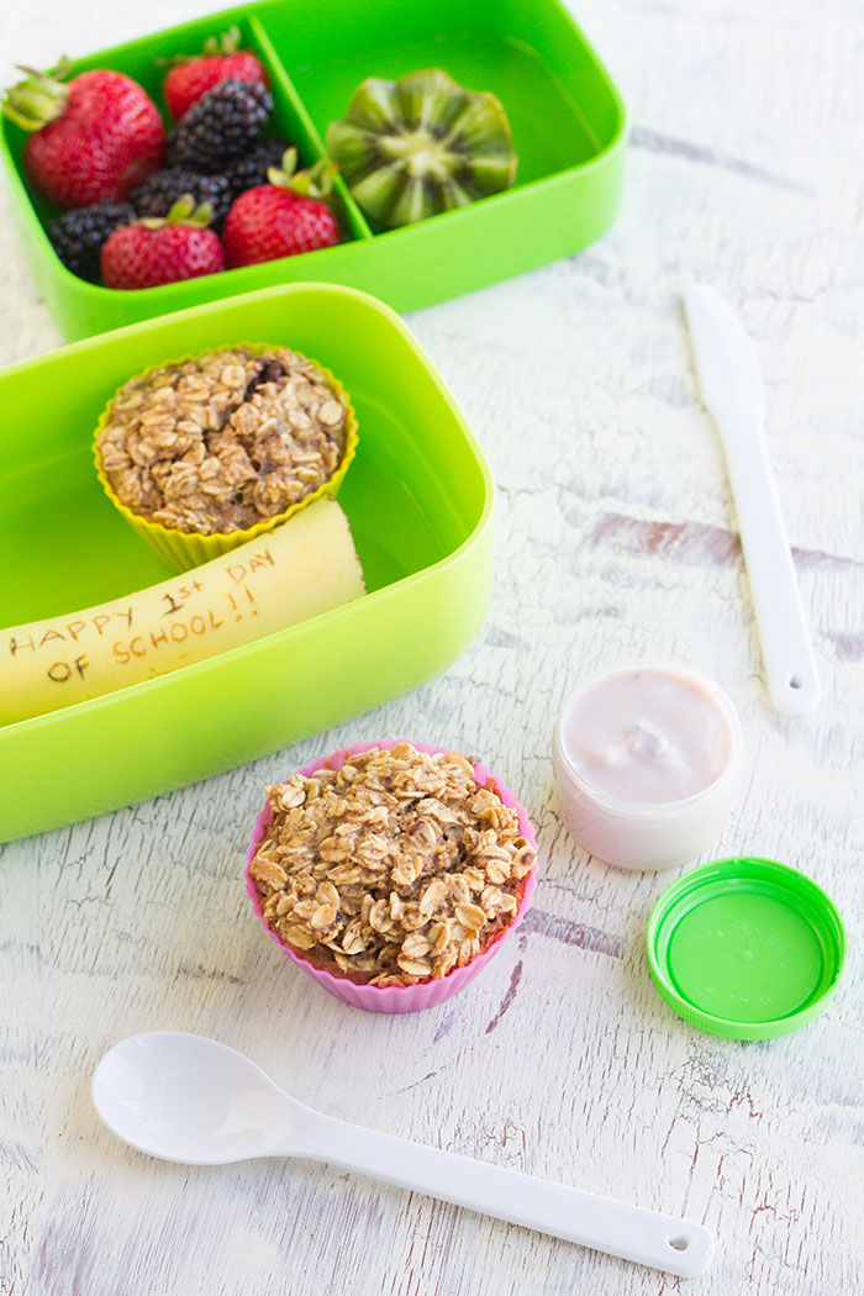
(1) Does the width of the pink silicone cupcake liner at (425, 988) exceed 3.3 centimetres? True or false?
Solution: True
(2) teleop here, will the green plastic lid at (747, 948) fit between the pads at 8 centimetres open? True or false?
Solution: True
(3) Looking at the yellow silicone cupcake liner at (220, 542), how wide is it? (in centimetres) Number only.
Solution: 6.7
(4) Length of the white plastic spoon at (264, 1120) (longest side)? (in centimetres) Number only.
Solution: 15.0
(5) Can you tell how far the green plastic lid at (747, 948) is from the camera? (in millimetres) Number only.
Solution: 531
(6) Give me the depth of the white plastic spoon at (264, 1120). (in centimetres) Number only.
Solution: 51.0
